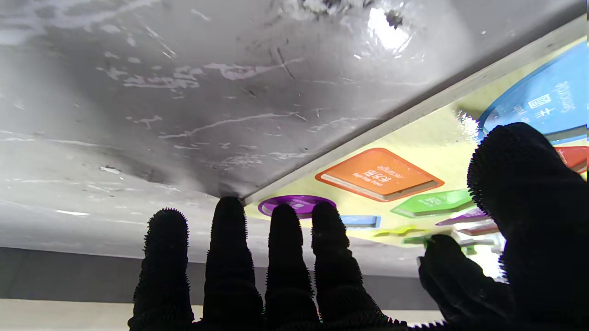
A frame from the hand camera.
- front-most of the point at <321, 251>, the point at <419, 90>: The point at <419, 90>.
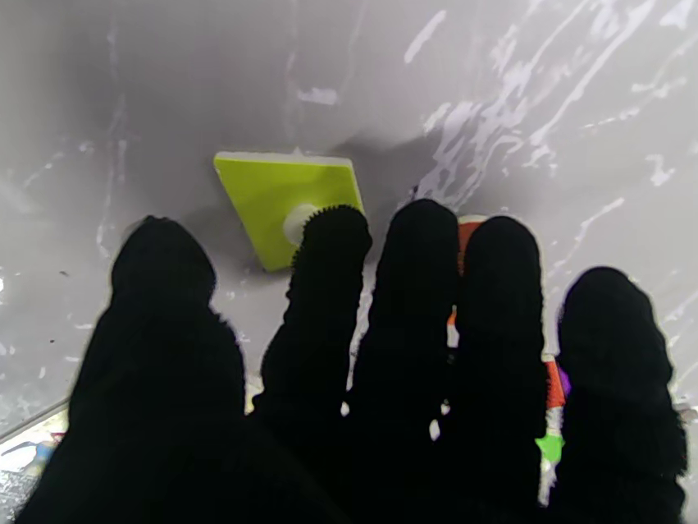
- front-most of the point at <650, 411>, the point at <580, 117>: The point at <650, 411>.
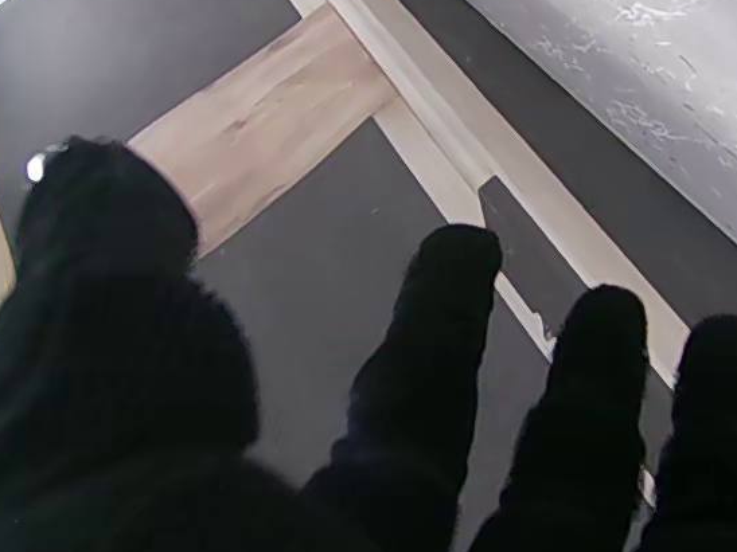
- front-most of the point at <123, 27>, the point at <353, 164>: The point at <353, 164>.
